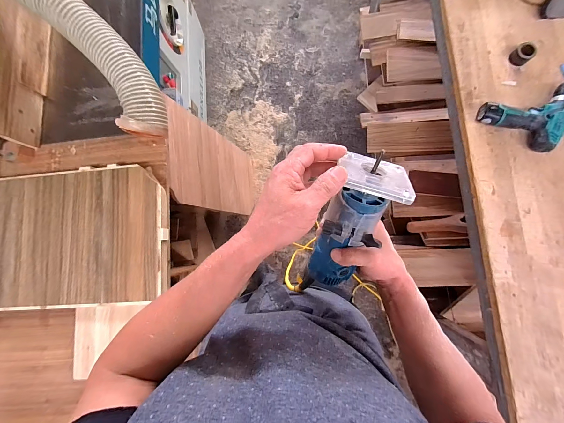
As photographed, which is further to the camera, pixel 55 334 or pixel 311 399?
pixel 55 334

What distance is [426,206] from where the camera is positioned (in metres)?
0.95

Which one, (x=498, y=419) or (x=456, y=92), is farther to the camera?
(x=456, y=92)

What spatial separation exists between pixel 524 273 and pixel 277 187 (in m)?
0.73

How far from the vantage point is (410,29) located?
100.7 cm

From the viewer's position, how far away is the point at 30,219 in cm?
68.1

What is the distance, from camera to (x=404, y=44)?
1.03m

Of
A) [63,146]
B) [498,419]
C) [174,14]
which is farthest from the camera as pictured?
[174,14]

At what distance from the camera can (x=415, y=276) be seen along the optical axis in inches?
38.11

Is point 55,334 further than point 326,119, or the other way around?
point 326,119

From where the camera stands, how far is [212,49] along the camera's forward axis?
155.5 cm

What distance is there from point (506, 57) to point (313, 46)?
1.12 meters

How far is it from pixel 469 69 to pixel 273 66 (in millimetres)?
1157

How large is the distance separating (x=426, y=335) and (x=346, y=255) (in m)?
0.16

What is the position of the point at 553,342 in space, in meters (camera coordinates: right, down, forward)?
(0.646, 0.312, 0.580)

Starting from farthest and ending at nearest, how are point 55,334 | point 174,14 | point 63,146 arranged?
1. point 174,14
2. point 63,146
3. point 55,334

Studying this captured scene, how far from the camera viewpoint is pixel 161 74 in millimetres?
985

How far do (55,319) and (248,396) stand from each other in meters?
0.71

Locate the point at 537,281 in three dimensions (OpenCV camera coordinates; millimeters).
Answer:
(632, 173, 602)

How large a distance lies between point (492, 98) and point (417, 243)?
0.54 metres

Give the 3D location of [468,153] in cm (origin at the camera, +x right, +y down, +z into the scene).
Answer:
(49.9, -15.5, 65.3)

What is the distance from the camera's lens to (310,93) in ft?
4.89

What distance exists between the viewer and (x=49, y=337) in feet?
2.16
